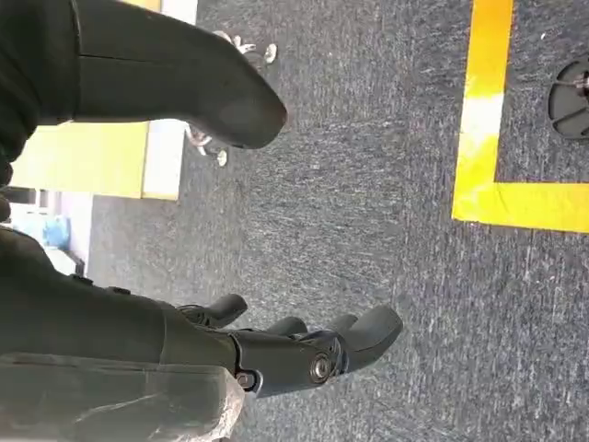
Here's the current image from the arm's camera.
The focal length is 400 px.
Query: What's the depth to pixel (529, 348) in cm?
Result: 54.8 cm
Query: Please estimate how far pixel (552, 313) lies from pixel (288, 47). Use cm.
Result: 77.7 cm
Query: Tell me the distance from the camera to pixel (509, 84). Use cm.
Result: 57.5 cm
Query: What depth does the camera see pixel (450, 153) at in cm?
Result: 64.3 cm
